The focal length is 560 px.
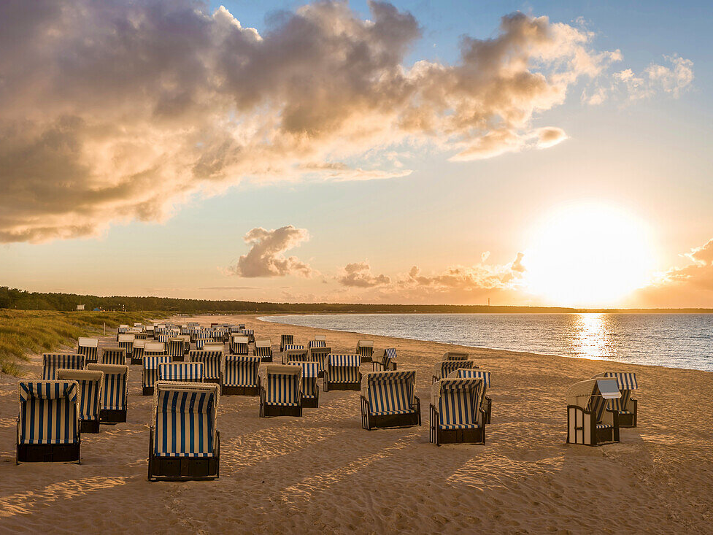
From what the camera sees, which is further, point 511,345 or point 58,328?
point 511,345

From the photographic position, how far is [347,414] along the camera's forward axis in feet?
44.4

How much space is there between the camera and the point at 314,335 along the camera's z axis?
57223 mm

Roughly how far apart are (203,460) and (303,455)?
88.0 inches

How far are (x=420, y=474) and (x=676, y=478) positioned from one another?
12.7ft

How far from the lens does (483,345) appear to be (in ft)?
172

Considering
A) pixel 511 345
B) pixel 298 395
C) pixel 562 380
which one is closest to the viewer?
pixel 298 395

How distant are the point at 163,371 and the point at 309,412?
357cm

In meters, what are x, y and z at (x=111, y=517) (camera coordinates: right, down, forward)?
(-2.70, 2.76, 6.12)

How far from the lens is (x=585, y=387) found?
1027cm

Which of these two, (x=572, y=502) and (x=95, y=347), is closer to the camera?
(x=572, y=502)

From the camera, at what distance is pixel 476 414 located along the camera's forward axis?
33.7ft

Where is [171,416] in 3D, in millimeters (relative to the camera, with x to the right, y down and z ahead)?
(-2534, 2047, 7649)

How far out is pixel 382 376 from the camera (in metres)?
11.6

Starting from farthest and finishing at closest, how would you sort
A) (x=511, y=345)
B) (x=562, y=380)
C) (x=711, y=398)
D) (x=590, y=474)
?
(x=511, y=345)
(x=562, y=380)
(x=711, y=398)
(x=590, y=474)

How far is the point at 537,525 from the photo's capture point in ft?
21.5

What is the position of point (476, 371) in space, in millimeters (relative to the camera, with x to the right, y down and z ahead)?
(2703, 2355, 12697)

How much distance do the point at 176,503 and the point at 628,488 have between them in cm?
613

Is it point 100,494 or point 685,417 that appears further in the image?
point 685,417

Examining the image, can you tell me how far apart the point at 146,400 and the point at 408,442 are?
785 cm

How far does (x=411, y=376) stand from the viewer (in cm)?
1172

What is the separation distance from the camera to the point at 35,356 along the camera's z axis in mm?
22809

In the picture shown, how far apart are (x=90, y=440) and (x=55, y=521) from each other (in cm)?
418
